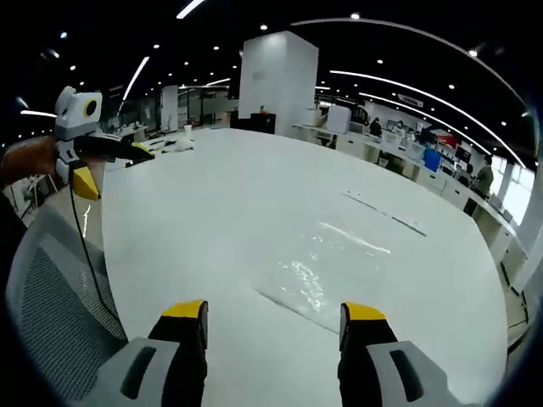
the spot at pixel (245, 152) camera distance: 31.1 in
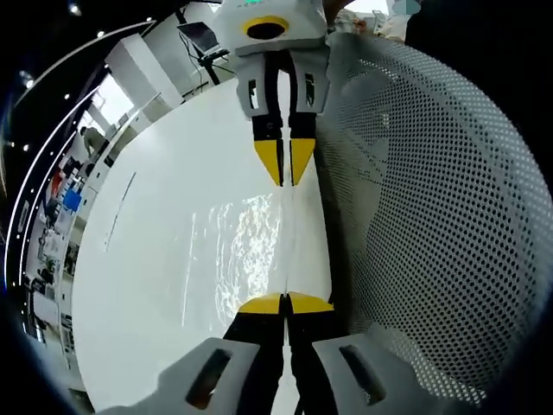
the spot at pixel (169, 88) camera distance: 116.2 in
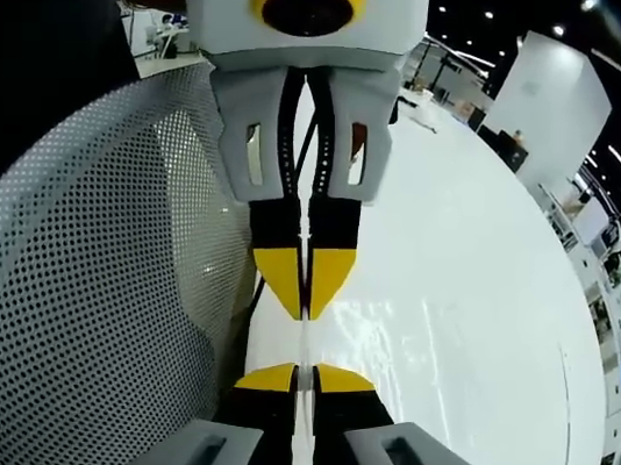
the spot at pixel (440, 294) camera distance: 10.0 in
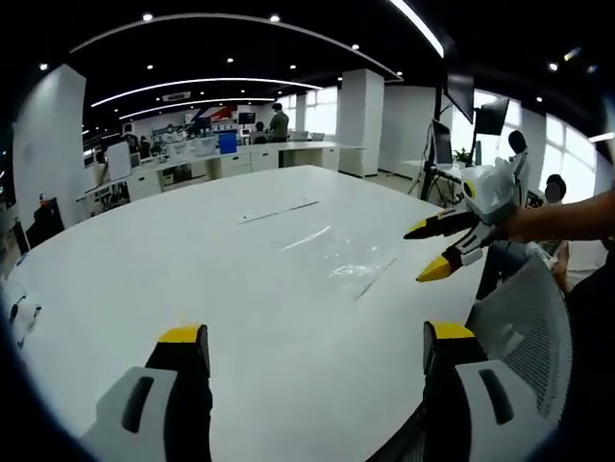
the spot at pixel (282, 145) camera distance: 116.8 in
